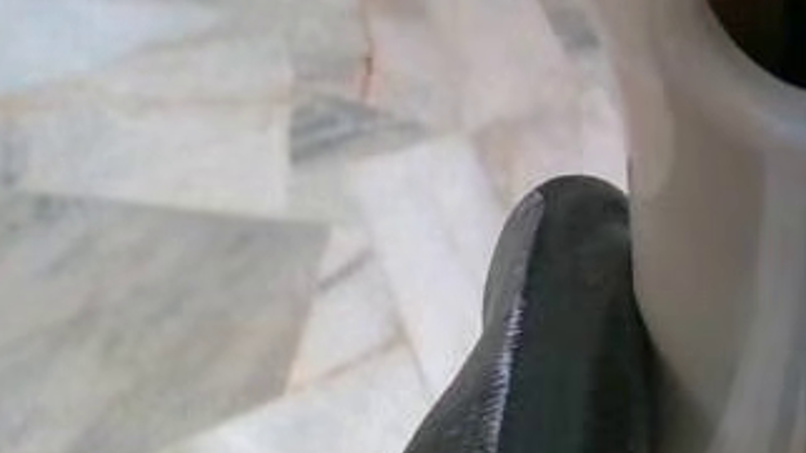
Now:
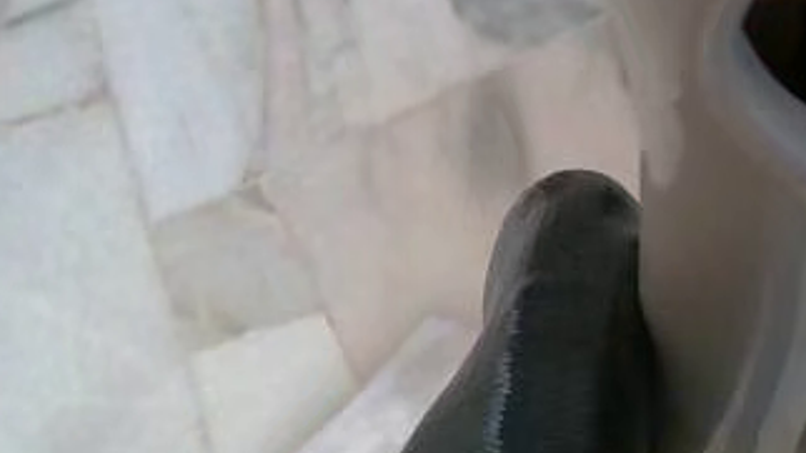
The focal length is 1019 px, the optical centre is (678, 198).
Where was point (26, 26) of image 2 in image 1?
[332, 287]
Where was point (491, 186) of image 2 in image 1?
hidden
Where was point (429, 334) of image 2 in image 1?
out of view
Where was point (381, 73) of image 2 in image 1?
hidden
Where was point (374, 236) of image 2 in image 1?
hidden
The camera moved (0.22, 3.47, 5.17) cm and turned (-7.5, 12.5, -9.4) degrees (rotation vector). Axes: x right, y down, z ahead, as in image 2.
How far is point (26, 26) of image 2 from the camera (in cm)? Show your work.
In image 1: (332, 287)
Lens distortion: too large to triangulate
Depth ≈ 85.1 cm
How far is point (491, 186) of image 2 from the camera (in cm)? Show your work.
In image 1: hidden, so can't triangulate
Depth ≈ 89.9 cm
